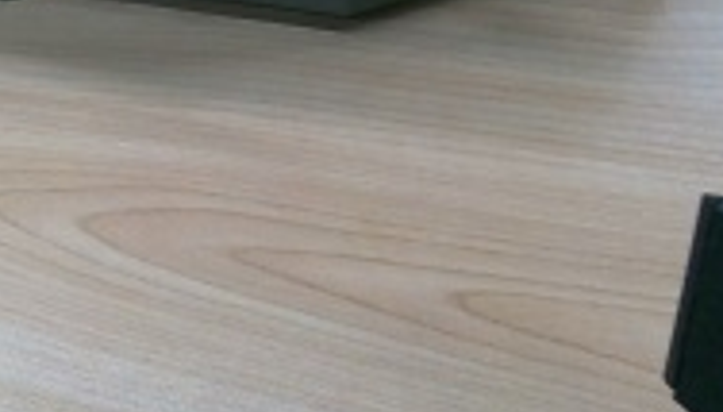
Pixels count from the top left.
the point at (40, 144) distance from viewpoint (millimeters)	209
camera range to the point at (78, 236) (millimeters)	186
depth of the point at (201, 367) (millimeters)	163
